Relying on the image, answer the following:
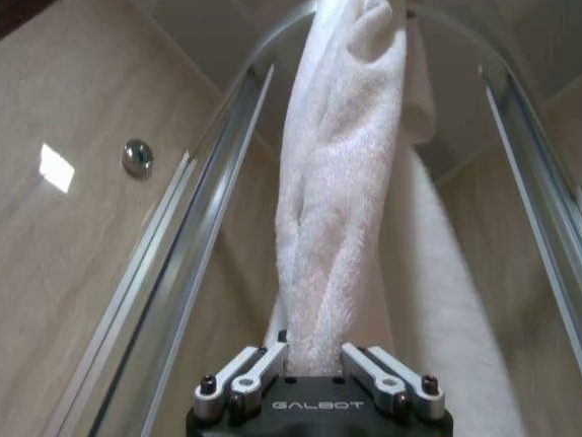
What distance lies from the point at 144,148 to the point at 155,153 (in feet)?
0.164

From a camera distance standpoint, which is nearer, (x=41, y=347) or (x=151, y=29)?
(x=41, y=347)

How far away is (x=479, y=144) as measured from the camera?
125.9 centimetres

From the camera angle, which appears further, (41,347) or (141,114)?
(141,114)

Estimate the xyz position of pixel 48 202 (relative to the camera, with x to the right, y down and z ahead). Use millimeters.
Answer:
(-590, -29, 793)

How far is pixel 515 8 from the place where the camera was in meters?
1.034

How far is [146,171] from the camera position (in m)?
1.002

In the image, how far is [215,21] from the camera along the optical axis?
3.983 feet

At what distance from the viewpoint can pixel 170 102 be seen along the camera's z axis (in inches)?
46.32

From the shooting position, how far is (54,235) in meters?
0.772

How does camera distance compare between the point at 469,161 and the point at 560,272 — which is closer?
the point at 560,272

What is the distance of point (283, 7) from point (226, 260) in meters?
0.676

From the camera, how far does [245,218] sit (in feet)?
3.991

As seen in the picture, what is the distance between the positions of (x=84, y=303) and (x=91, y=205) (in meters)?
0.205

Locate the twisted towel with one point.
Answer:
[343, 165]

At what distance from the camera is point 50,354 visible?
0.685 metres

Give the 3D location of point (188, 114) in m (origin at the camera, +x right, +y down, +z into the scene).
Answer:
(-0.377, -0.286, 1.212)

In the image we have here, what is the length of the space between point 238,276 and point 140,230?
1.073 ft
